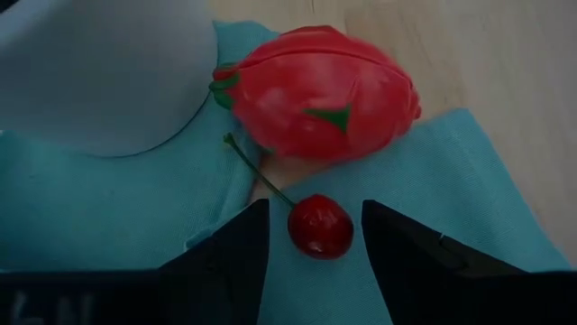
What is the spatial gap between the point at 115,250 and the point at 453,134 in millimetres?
153

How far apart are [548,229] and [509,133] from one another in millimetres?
43

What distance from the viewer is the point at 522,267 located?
0.112 metres

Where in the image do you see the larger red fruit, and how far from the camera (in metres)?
(315, 95), 0.088 metres

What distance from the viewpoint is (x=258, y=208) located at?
9.5 centimetres

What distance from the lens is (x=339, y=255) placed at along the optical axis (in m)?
0.106

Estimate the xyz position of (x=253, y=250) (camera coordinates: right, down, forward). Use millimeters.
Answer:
(-10, 23, 78)

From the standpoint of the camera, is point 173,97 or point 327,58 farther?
point 173,97

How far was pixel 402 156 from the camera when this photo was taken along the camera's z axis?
0.126 m

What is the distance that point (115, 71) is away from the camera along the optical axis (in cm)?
8.7

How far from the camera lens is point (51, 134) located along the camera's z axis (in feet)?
0.325

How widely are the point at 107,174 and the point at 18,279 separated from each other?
0.108 metres

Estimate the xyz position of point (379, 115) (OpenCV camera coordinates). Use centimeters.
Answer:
(2.8, -1.6, 9.3)

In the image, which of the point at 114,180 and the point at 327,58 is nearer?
the point at 327,58

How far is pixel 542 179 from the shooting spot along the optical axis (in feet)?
0.413

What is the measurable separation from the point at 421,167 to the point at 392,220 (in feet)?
0.167

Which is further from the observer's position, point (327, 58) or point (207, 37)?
point (207, 37)

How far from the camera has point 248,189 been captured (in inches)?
4.85

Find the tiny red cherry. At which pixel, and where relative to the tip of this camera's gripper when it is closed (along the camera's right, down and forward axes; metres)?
[321, 225], offset (0.001, 0.002, -0.008)
